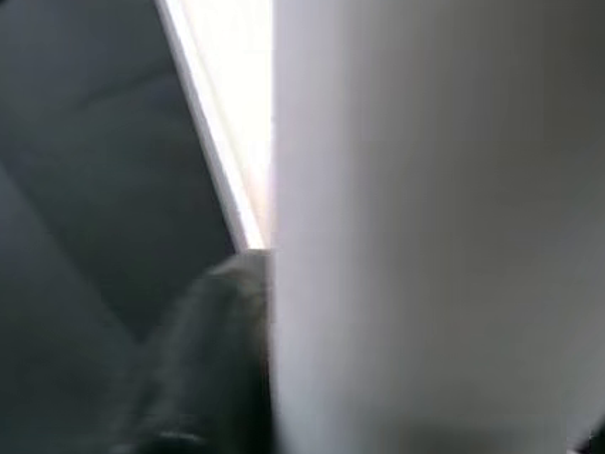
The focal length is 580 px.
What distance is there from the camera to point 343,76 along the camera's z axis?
49 mm

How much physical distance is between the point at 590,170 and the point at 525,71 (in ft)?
0.035

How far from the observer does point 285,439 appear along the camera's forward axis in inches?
2.67

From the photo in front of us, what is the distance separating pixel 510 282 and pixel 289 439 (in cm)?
3.1

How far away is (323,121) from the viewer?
52mm

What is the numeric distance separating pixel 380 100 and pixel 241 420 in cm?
3.7

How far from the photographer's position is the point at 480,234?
0.170ft

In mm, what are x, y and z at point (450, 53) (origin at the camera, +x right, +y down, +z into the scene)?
(12, -14, 44)

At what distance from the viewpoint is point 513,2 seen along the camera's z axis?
0.041 meters

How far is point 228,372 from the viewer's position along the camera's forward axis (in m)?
0.063

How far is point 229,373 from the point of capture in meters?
0.063

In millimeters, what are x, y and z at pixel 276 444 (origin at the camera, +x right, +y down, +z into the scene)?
(-3, 26, 70)

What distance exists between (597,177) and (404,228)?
0.018 m

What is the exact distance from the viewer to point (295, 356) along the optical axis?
6.2 cm

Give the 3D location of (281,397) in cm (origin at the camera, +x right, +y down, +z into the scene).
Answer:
(-0.2, 1.9, 6.6)

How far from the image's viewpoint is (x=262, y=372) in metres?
0.066
